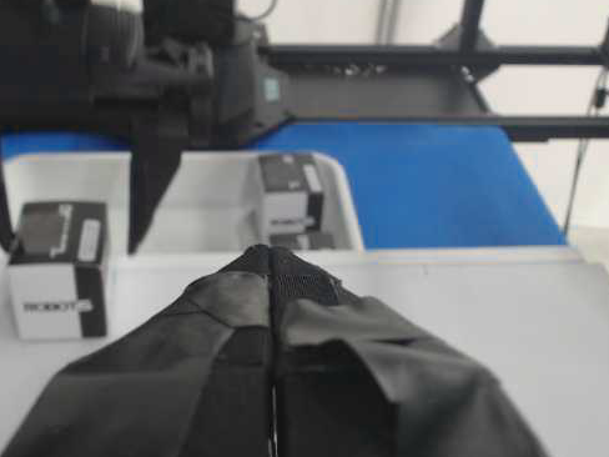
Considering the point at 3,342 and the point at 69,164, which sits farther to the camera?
the point at 69,164

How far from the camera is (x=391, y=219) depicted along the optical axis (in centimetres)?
67.3

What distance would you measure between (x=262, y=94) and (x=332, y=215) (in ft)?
0.721

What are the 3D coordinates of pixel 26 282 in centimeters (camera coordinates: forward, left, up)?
(41.1, 14.5, -2.8)

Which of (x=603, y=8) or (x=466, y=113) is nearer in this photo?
(x=466, y=113)

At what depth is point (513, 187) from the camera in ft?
2.386

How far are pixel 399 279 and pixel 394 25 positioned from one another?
1189mm

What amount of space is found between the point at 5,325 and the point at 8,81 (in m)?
0.160

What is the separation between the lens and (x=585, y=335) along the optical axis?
47.7 centimetres

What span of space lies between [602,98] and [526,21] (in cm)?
71.7

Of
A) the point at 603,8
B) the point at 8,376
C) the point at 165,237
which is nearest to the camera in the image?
the point at 8,376

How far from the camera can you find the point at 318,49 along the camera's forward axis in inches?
36.07

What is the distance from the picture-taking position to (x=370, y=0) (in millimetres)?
1577

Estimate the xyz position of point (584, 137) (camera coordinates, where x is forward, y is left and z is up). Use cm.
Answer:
(84.6, -29.6, 9.6)

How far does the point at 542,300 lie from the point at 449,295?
0.192ft

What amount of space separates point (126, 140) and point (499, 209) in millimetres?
348

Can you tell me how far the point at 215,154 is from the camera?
669 mm

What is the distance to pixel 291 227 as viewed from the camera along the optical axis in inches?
24.91

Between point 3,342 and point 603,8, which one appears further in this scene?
point 603,8

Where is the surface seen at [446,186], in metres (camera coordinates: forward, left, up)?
(0.720, -0.128, 0.038)

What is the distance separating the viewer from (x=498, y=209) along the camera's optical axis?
0.698m

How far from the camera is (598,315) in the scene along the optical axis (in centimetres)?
49.2

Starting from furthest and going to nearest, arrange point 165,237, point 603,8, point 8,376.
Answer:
point 603,8 → point 165,237 → point 8,376
